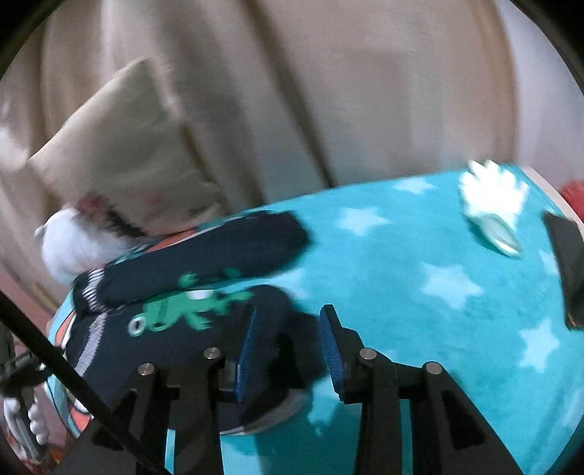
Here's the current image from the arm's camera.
Give a pixel on any blanket, and its distance along the optical axis in inches.

(438, 292), 6 in

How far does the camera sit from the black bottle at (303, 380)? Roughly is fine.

I can't tell, because I don't see any black bottle.

Do you have the pants in sight? (yes/no)

Yes

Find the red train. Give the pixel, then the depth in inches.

I can't see the red train here.

